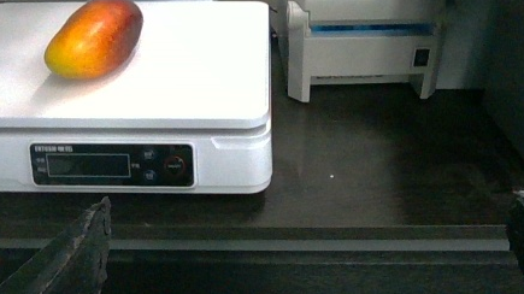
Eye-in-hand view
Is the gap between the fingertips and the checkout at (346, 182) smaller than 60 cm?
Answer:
yep
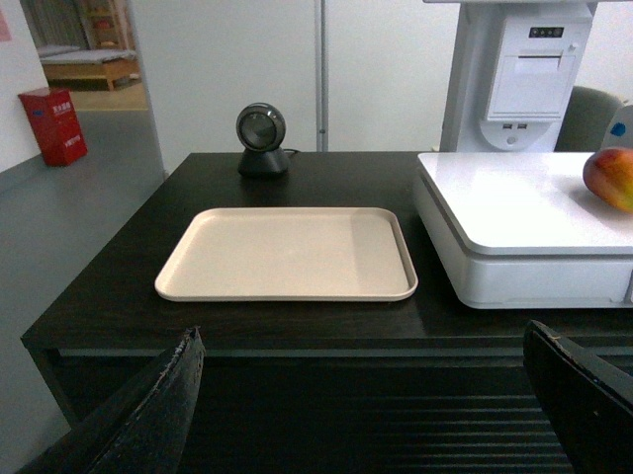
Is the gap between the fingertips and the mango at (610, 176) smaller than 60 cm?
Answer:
yep
